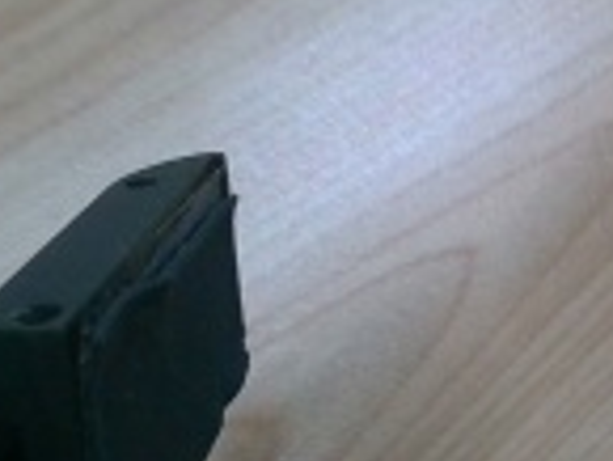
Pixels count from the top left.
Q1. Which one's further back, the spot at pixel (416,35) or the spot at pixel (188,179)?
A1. The spot at pixel (416,35).

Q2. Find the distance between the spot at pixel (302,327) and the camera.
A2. 0.138 m.

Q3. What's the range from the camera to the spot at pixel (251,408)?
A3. 0.134 m.

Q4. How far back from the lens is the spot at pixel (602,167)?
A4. 0.150 m.

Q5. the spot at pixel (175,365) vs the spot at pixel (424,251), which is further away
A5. The spot at pixel (424,251).

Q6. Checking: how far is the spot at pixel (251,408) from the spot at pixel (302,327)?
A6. 0.014 m.

